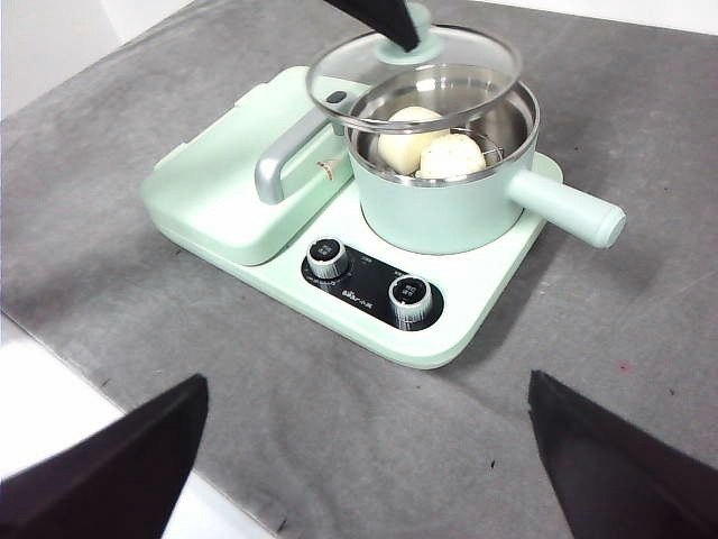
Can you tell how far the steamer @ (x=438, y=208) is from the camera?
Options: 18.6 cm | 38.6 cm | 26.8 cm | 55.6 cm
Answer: 38.6 cm
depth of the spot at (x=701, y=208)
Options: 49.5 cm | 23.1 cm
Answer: 49.5 cm
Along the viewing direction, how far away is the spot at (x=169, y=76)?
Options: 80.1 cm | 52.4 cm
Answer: 80.1 cm
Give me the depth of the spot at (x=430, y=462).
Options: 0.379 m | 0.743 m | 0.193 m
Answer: 0.379 m
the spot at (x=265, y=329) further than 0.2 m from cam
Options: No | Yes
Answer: Yes
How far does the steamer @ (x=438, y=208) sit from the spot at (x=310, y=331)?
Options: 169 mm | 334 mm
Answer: 169 mm
